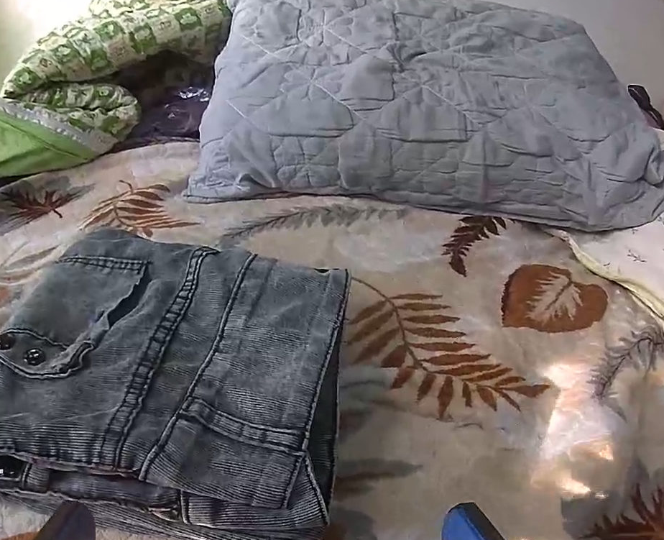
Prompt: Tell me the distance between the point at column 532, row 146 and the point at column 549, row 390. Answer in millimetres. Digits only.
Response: 292

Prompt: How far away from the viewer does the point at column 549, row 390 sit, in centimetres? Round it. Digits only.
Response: 31

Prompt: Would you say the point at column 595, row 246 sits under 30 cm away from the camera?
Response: no

